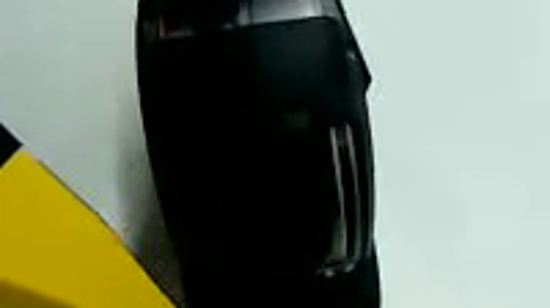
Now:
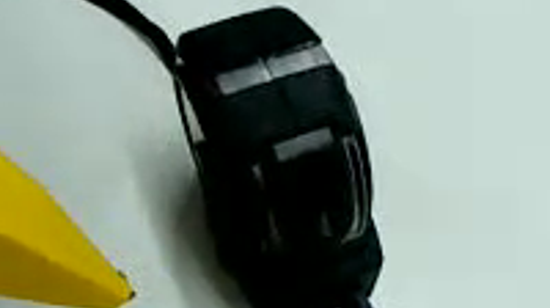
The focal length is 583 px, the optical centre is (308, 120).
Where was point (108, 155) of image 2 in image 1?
[96, 107]
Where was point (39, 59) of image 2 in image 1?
out of view
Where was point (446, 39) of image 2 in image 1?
[534, 30]
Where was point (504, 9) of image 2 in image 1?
out of view
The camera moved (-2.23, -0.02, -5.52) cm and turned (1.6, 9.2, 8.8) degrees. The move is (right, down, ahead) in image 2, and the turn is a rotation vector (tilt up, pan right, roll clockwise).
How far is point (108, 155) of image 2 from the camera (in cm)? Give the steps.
Same point in image 1: (96, 107)
Lens distortion: too large to triangulate
Depth by eye ~ 24.9 cm
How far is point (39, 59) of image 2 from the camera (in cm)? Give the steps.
Same point in image 1: out of view, so can't triangulate
Depth by eye ~ 29.4 cm
